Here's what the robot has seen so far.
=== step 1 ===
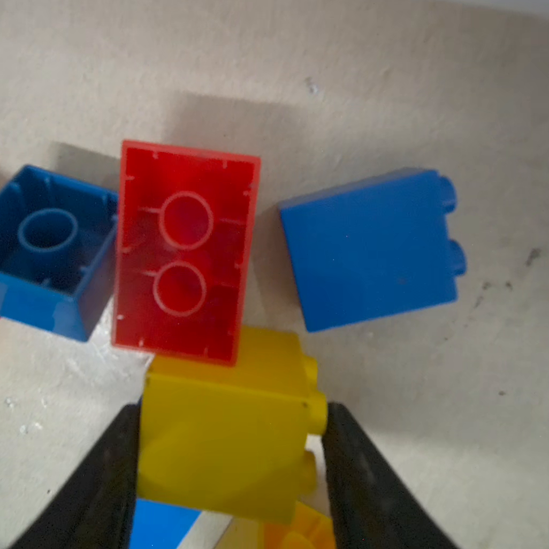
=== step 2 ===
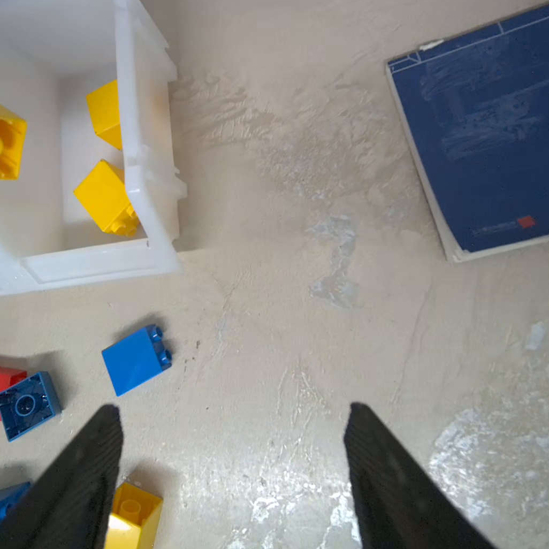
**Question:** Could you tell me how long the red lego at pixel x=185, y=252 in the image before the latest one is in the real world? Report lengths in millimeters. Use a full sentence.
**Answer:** Taking its longest dimension, the red lego at pixel x=185, y=252 in the image before the latest one measures about 47 mm.

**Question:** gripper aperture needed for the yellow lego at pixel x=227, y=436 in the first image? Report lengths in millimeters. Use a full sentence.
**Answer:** A gripper closing on the yellow lego at pixel x=227, y=436 in the first image needs an opening of about 42 mm.

